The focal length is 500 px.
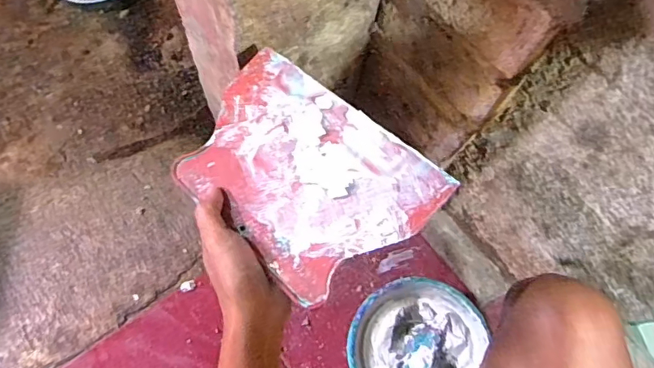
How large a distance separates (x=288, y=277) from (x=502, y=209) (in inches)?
17.11

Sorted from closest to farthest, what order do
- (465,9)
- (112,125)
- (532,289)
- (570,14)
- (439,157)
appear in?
(570,14) < (465,9) < (532,289) < (439,157) < (112,125)

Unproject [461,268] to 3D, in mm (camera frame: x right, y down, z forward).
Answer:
(219, 137, 832)

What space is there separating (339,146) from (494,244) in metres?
0.473

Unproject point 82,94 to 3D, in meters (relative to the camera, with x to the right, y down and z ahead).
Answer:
(-0.465, -0.171, 0.940)

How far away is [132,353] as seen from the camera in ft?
2.421

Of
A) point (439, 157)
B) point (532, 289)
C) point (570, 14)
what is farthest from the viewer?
point (439, 157)

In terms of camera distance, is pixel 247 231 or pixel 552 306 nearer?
pixel 247 231

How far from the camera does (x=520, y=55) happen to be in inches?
17.58

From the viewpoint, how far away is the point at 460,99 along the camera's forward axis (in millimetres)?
563

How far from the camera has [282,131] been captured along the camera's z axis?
420mm

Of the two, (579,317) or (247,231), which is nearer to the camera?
(247,231)

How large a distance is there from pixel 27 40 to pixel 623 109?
3.367ft

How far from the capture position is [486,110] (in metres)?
0.539

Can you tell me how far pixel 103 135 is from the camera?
905 millimetres

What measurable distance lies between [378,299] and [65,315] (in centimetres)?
47.1

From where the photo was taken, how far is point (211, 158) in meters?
0.426

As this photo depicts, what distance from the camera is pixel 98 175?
855 mm

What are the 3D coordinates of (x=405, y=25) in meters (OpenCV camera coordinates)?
(0.086, -0.176, 0.559)

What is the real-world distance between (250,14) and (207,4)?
5.4 cm

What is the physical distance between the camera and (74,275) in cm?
77.2

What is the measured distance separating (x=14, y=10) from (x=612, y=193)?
1.107 m

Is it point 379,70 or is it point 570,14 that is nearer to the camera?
point 570,14
